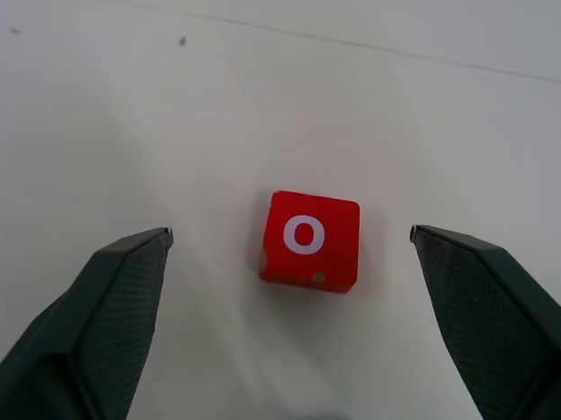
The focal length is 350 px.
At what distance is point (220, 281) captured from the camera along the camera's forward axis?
0.120 metres

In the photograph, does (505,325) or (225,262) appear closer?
(505,325)

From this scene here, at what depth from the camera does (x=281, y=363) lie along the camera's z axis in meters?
0.110

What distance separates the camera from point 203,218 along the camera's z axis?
129mm

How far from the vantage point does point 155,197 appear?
0.426 feet

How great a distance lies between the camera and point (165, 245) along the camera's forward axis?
0.096m

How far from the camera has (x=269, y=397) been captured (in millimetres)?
105

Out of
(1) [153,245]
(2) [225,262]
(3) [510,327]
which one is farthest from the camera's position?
(2) [225,262]

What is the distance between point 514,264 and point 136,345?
80 mm

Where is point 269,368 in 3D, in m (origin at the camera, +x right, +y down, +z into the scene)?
(-0.003, 0.049, 0.109)

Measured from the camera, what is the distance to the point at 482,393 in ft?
0.233

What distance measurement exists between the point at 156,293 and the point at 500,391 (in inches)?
3.09

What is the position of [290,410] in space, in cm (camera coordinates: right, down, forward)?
(0.3, 6.0, 10.4)

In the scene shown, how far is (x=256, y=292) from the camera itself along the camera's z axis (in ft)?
0.392

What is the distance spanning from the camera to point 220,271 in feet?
0.399

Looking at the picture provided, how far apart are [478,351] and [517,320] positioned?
1.5 centimetres

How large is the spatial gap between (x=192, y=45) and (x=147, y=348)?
14.5cm

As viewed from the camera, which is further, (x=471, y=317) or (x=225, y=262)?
(x=225, y=262)

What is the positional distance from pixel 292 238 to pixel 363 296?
0.104ft

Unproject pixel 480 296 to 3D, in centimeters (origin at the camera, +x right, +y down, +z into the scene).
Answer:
(4.0, 1.7, 7.1)

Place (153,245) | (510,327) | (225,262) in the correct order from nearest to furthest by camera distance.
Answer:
(510,327) < (153,245) < (225,262)

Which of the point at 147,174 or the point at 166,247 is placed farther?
the point at 147,174
